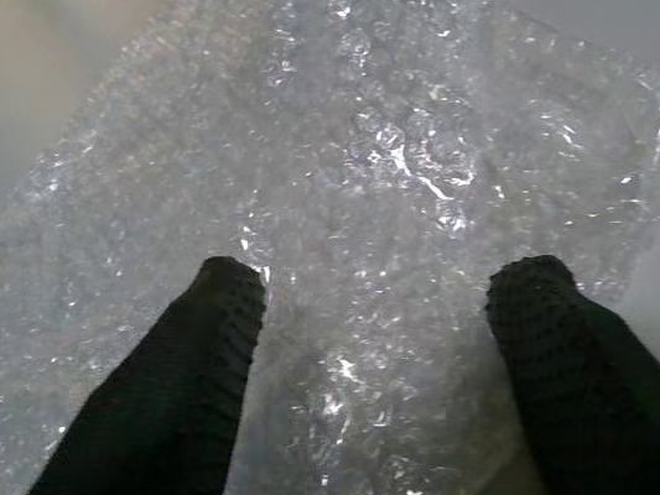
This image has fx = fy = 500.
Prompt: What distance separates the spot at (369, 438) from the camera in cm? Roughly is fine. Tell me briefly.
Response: From the lens, the spot at (369, 438) is about 10 centimeters away.

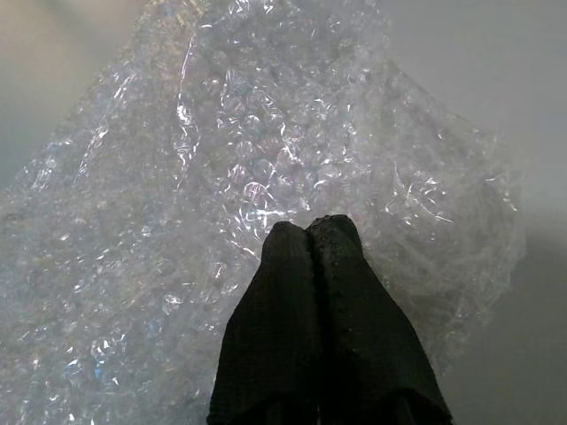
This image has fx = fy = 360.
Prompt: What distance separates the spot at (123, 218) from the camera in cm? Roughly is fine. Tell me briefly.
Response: From the lens, the spot at (123, 218) is about 13 centimeters away.

